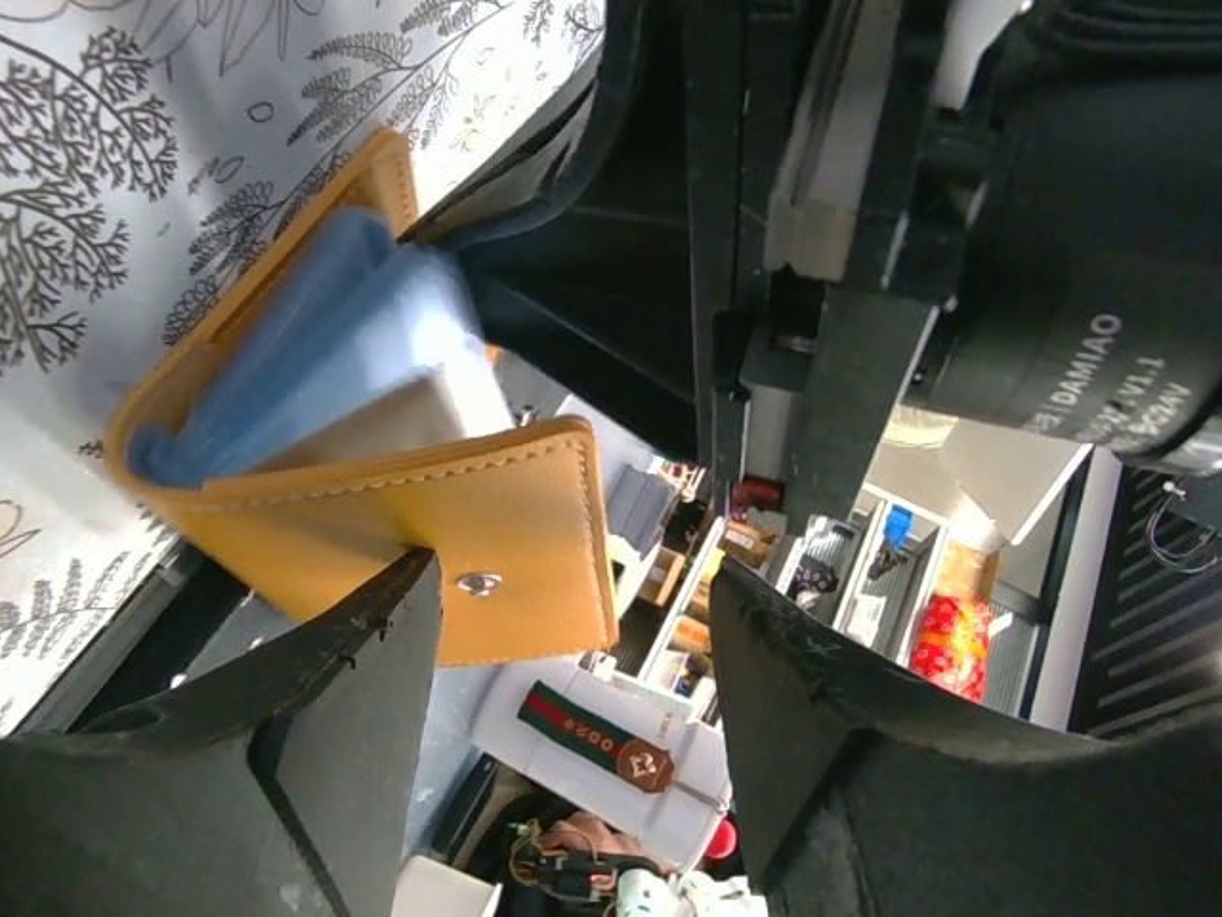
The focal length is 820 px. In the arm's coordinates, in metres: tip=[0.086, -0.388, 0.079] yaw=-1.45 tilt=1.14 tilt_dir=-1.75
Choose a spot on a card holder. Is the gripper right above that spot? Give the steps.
Card holder: pixel (489, 497)
Spot straight below the gripper: (568, 570)
Offset right in the image ≈ -0.001 m
Offset up in the image ≈ 0.024 m
Image right, in the arm's axes = (cos(yaw), sin(yaw)) = (cos(-1.45), sin(-1.45)) = (0.121, -0.993)
Image up, in the arm's axes = (-sin(yaw), cos(yaw)) = (0.993, 0.121)
Move = offset right * image right + offset up * image up = -0.001 * (0.121, -0.993) + 0.024 * (0.993, 0.121) = (0.024, 0.004) m
Goal = tip + move = (0.086, -0.388) + (0.024, 0.004) = (0.110, -0.384) m
Length of the move = sqrt(0.024^2 + 0.004^2) = 0.024 m
Lined up (within 0.02 m)? 0.024 >= 0.02, so no
